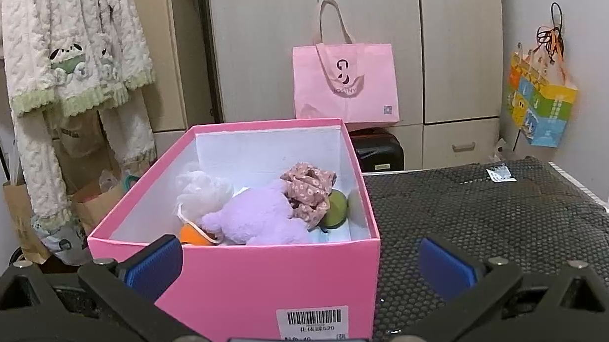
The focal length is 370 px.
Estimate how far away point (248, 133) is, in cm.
48.2
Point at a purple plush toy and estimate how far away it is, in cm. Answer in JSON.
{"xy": [258, 218], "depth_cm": 34.7}
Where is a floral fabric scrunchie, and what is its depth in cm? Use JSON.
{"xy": [310, 188], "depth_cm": 39.1}
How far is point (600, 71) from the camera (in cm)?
69.2
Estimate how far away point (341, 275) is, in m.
0.22
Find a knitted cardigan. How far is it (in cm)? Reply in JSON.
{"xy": [69, 44], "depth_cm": 83.4}
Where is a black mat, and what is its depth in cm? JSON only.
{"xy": [506, 223], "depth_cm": 39.1}
